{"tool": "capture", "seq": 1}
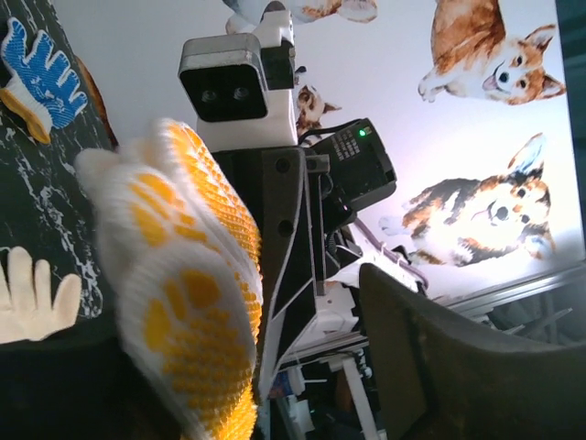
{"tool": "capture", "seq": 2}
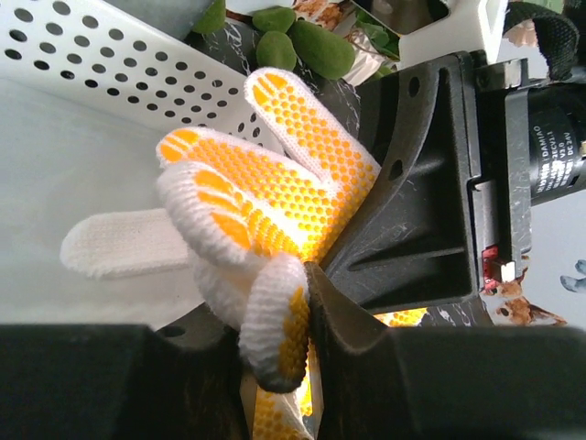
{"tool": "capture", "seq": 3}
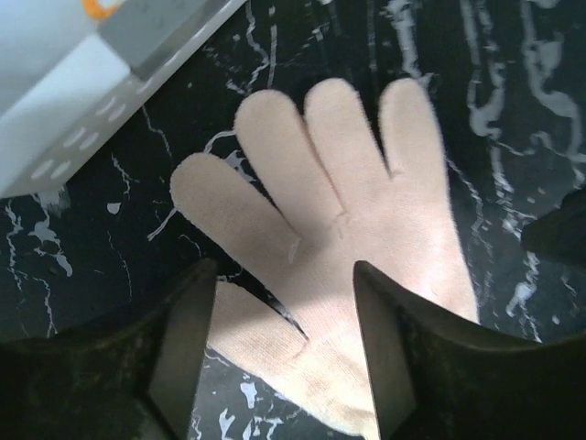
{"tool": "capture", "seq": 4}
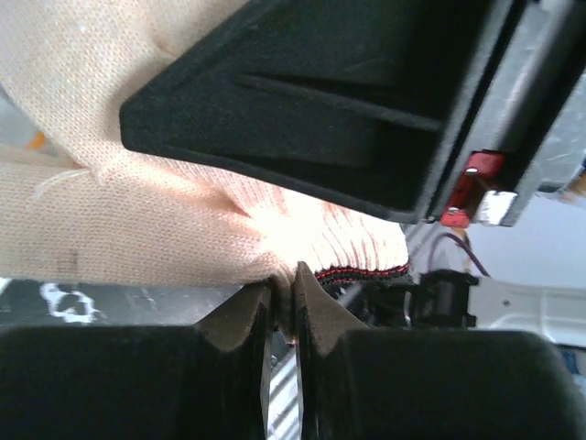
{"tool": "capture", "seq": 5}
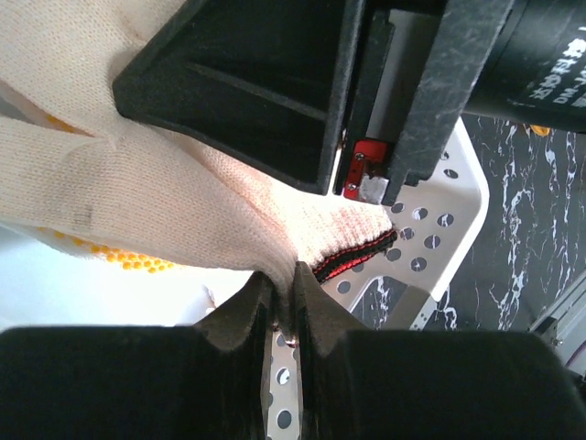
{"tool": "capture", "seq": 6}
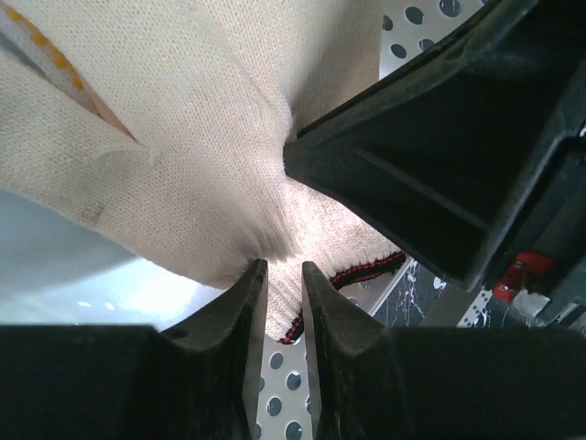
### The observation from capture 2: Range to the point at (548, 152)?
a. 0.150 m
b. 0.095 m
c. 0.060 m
a

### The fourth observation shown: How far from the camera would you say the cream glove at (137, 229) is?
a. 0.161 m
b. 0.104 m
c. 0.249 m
b

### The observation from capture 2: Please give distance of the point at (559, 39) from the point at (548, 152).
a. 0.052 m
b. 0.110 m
a

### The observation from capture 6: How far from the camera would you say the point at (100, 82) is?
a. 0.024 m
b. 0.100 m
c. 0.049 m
b

